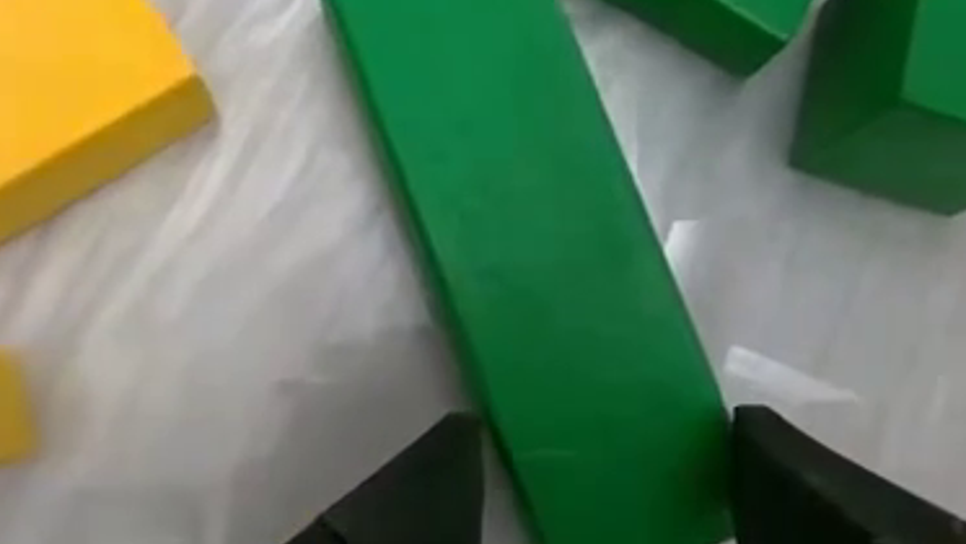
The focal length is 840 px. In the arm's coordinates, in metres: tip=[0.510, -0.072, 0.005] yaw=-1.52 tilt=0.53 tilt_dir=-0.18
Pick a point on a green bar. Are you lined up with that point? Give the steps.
Green bar: at (527, 288)
Going straight down, the gripper lands at: (592, 454)
Error right in the image ~ -0.009 m
Error up in the image ~ 0.020 m
Image right, in the arm's axes = (cos(yaw), sin(yaw)) = (cos(-1.52), sin(-1.52)) = (0.051, -0.999)
Image up, in the arm's axes = (-sin(yaw), cos(yaw)) = (0.999, 0.051)
Move = error right * image right + error up * image up = -0.009 * (0.051, -0.999) + 0.020 * (0.999, 0.051) = (0.020, 0.010) m
New position = tip + move = (0.510, -0.072) + (0.020, 0.010) = (0.530, -0.062) m
Distance to move = sqrt(0.020**2 + 0.010**2) = 0.022 m
Lined up (within 0.02 m)? 0.022 >= 0.02, so no
